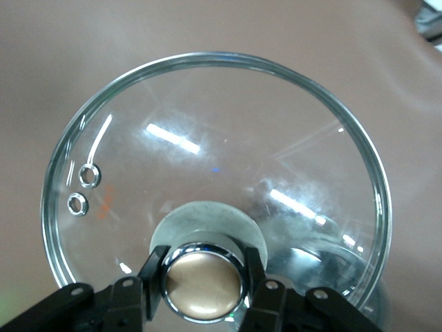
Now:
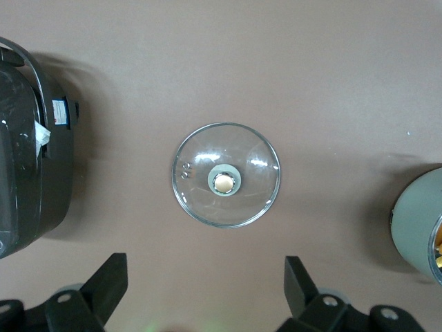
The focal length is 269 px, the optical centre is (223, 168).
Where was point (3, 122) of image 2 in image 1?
out of view
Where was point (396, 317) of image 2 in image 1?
on the gripper
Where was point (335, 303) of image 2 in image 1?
on the gripper
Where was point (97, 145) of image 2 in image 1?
out of view
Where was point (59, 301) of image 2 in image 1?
on the gripper
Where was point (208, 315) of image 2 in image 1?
out of view
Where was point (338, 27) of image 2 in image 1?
[251, 11]
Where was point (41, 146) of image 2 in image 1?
out of view
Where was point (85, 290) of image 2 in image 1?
on the gripper
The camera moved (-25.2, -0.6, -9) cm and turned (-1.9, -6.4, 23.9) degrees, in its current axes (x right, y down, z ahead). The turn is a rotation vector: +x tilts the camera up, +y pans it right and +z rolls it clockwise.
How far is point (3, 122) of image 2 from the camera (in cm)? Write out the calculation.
Match in image 1: out of view, so can't triangulate
Depth: about 40.2 cm
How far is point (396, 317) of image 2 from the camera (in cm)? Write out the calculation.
Match in image 1: it moves with the camera, so can't triangulate
Depth: about 9.4 cm
